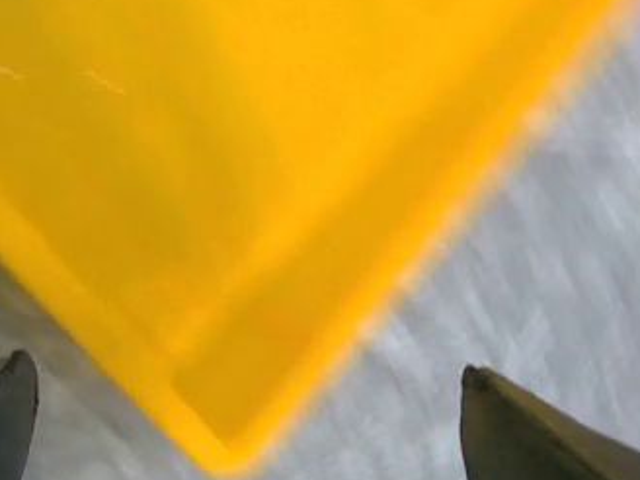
### distance from camera to the surface at [498, 395], in cm? Just the number.
12.6

### What is the distance between the camera and the surface at [40, 174], in cm? Just the number.
26.3

### If you stretched a string from the surface at [498, 395] straight to the surface at [40, 174], how long would it be, in cm? Just the number.
19.3

### In terms of distance to the camera, which is greater: the surface at [494, 166] or the surface at [30, 270]?
surface at [494, 166]

